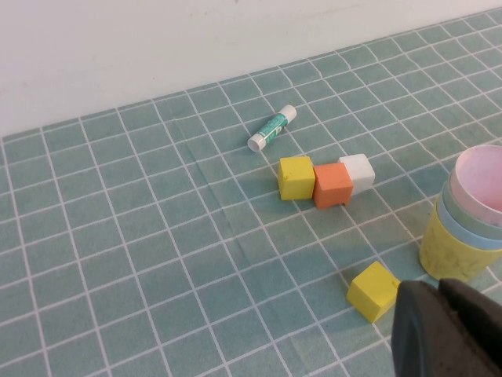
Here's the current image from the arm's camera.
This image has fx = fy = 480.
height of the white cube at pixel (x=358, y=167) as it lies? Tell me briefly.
I'd say 3.2 cm.
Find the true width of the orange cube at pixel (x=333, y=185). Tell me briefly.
Just about 4.1 cm.
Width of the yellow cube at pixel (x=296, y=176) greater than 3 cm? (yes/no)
Yes.
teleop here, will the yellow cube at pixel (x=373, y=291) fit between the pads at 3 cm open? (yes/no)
No.
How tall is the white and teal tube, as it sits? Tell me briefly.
It's 2.1 cm tall.
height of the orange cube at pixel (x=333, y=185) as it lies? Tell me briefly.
I'd say 3.9 cm.
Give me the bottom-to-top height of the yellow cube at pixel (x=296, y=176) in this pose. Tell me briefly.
It stands 3.9 cm high.
